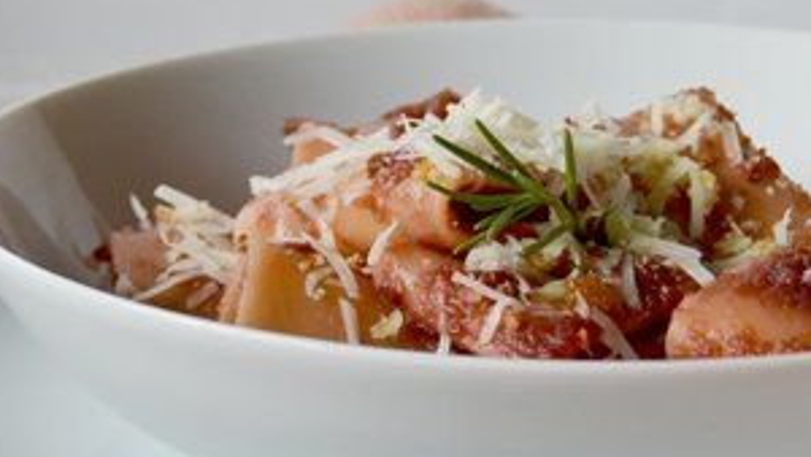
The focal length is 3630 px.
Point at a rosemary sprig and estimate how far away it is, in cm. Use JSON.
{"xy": [517, 193], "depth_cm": 62.7}
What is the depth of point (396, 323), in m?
0.62
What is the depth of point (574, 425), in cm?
55.5
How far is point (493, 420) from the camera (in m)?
0.56
